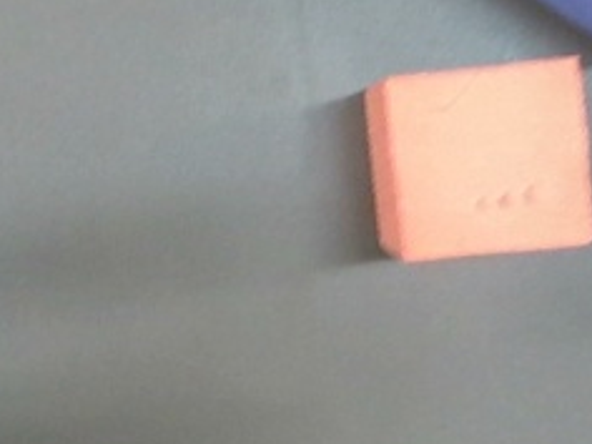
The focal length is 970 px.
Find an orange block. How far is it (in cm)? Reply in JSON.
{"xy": [480, 151], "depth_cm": 30.4}
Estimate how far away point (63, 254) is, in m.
0.369
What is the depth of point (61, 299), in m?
0.370
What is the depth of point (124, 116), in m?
0.364
